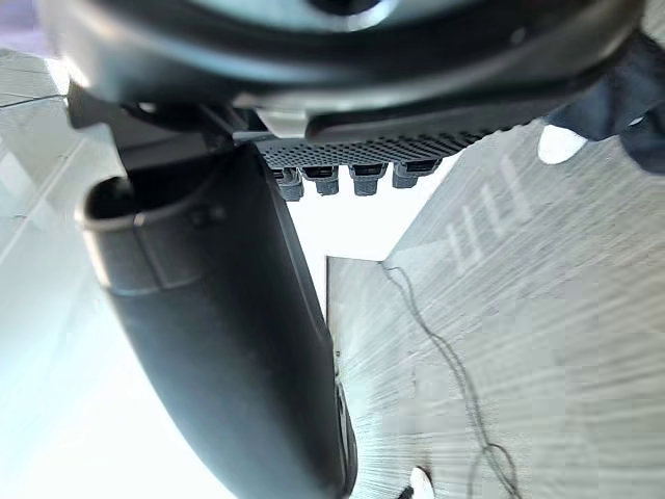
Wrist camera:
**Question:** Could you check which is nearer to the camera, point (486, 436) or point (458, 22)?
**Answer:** point (458, 22)

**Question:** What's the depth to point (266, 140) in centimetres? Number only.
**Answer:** 6.8

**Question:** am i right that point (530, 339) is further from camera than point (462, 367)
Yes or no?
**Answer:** No.

